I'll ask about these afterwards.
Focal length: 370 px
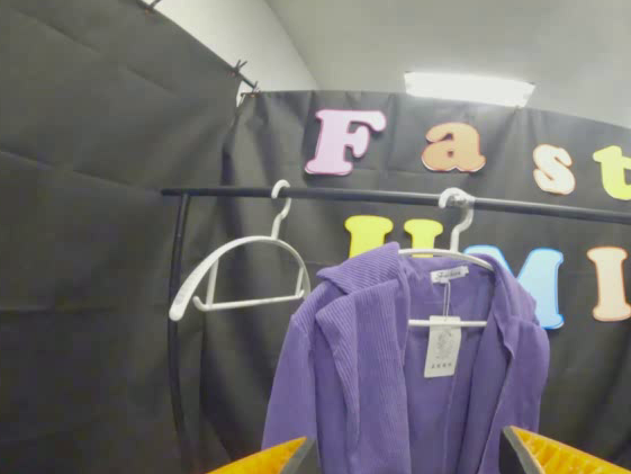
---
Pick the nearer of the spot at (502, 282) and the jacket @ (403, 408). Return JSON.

{"estimate": "jacket @ (403, 408)"}

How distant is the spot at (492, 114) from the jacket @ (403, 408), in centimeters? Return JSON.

{"estimate_cm": 139.4}

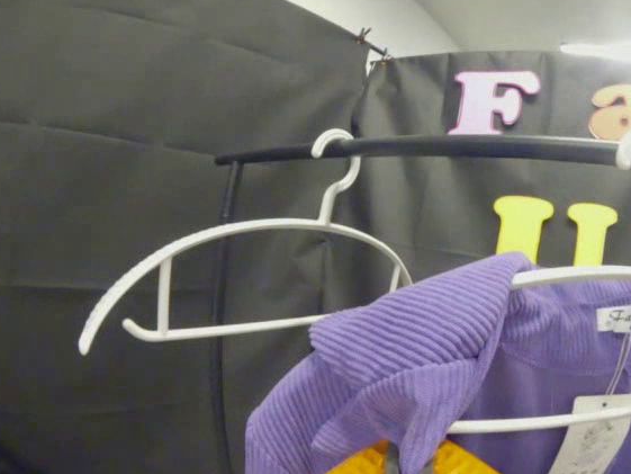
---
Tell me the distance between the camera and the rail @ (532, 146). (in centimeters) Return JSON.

{"estimate_cm": 21.1}

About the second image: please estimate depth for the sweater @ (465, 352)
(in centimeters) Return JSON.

{"estimate_cm": 11.7}

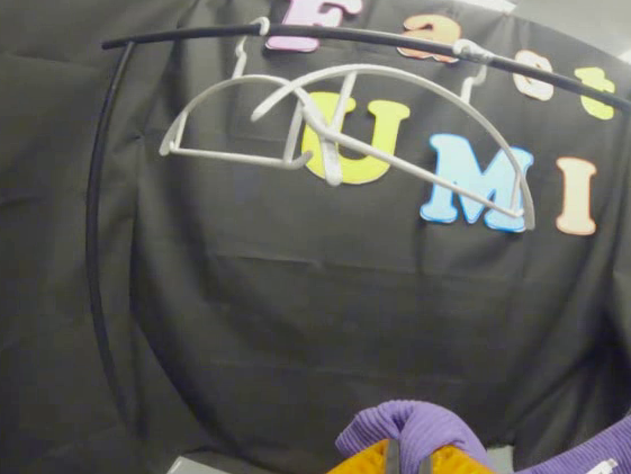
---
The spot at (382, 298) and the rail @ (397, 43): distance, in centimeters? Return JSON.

{"estimate_cm": 79.6}

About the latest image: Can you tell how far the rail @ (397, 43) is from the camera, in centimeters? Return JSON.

{"estimate_cm": 34.9}

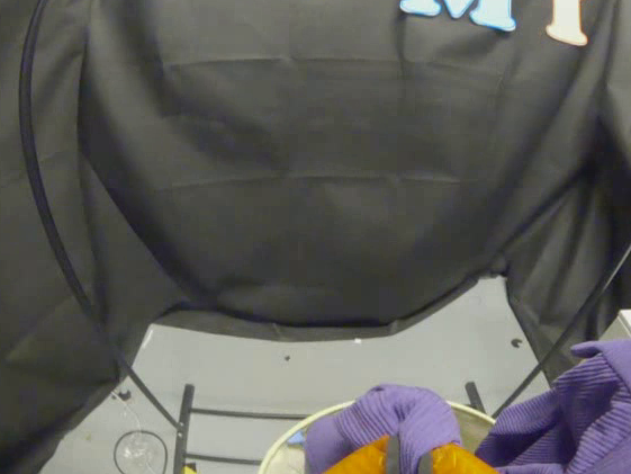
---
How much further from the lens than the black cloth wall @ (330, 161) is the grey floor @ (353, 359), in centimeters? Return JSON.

{"estimate_cm": 40.8}

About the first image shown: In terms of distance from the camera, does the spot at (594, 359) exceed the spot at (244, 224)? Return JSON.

{"estimate": false}

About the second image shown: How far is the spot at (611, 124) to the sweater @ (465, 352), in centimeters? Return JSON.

{"estimate_cm": 106.7}

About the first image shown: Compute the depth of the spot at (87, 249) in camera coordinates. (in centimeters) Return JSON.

{"estimate_cm": 88.4}

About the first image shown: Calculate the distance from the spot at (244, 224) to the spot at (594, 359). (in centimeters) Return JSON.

{"estimate_cm": 133.7}

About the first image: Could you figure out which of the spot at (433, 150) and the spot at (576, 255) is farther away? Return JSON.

{"estimate": "spot at (433, 150)"}

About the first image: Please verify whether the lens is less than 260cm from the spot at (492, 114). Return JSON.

{"estimate": true}

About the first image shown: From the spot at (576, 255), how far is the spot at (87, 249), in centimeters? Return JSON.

{"estimate_cm": 151.2}

